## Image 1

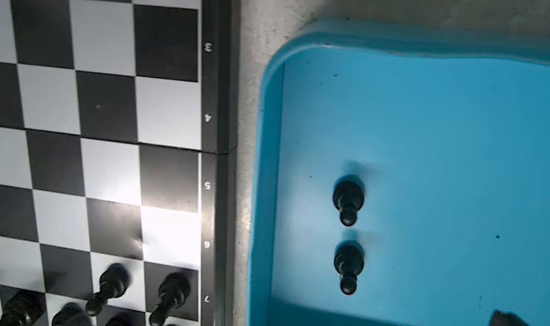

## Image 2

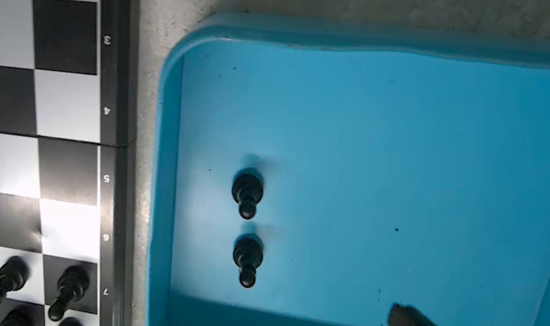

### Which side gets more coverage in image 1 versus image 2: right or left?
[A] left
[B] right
A

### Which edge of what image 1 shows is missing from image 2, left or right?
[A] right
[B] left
B

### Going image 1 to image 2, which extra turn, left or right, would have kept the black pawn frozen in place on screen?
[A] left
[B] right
A

